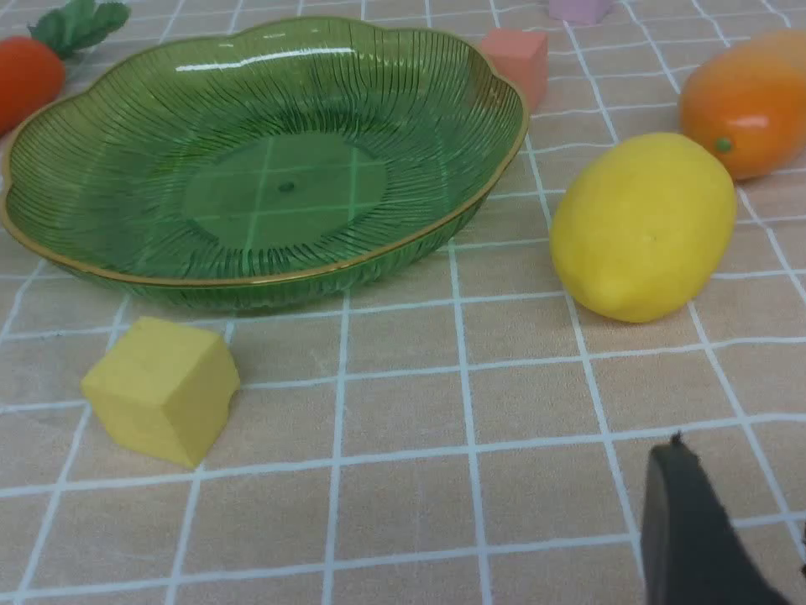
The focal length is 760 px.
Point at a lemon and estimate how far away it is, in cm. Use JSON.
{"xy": [642, 228], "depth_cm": 26.8}
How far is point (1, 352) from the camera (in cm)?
32.0
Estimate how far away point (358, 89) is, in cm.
44.4
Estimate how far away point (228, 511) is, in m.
0.256
